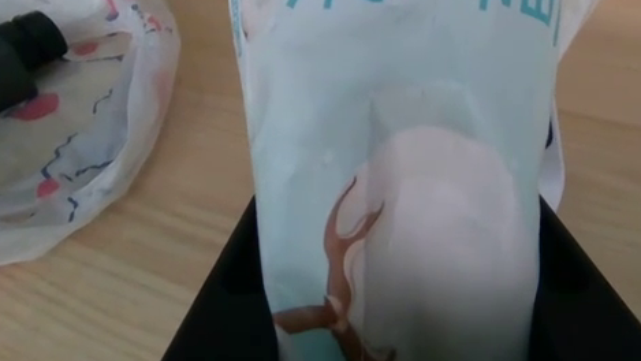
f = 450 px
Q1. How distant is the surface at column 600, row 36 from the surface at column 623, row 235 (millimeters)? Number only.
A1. 154

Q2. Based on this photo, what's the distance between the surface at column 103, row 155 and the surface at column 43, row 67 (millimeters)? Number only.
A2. 110

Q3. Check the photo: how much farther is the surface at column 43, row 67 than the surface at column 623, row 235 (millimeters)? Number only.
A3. 106

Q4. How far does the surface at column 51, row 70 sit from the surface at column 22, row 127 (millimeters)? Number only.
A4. 55

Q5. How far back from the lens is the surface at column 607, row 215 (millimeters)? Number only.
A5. 196

